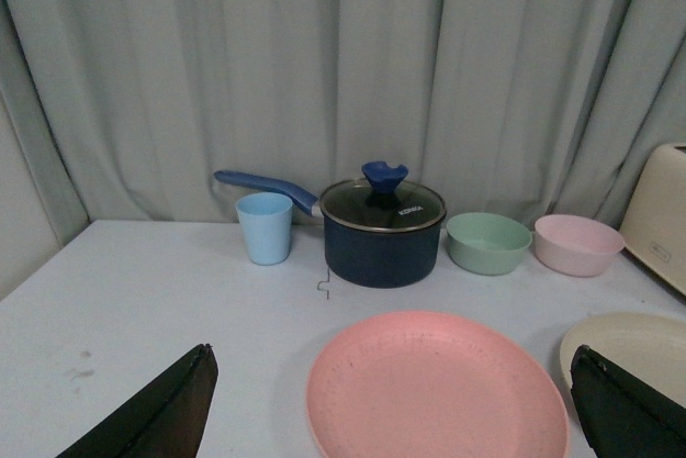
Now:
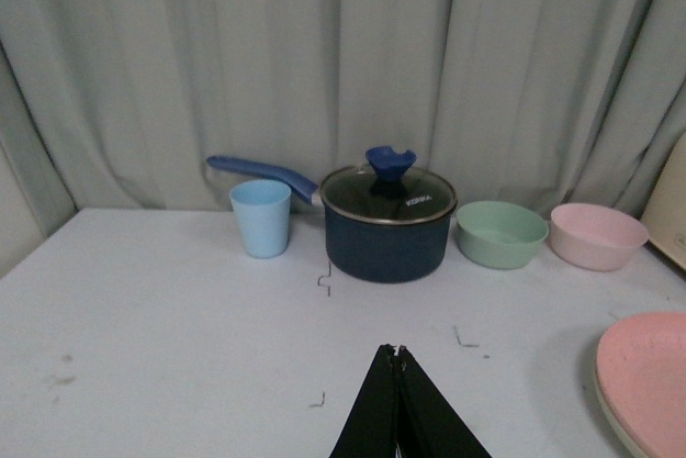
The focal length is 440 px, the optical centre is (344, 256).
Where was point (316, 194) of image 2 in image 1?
[316, 206]
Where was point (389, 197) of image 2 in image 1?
[383, 207]
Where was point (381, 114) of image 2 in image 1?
[376, 132]
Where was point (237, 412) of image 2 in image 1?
[243, 401]
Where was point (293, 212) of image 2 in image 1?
[295, 223]
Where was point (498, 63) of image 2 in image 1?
[482, 86]
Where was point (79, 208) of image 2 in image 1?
[92, 220]
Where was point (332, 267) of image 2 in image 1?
[330, 273]
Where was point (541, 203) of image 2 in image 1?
[526, 215]
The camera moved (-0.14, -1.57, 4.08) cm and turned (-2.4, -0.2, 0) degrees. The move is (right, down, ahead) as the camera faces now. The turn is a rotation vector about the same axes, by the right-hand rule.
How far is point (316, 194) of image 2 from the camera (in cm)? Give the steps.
Same point in image 1: (316, 206)
Lens distortion: small
Corrected for the turn = (316, 206) rotated by (2.4, 0.2, 0) degrees = (317, 187)
Parallax in y = 187 - 194 = -7 px, too small to triangulate
Depth by eye ≈ 56.7 cm
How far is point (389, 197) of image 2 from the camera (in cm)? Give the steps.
Same point in image 1: (383, 207)
Lens distortion: small
Corrected for the turn = (383, 207) rotated by (2.4, 0.2, 0) degrees = (385, 188)
Parallax in y = 188 - 197 = -9 px, too small to triangulate
Depth by eye ≈ 51.5 cm
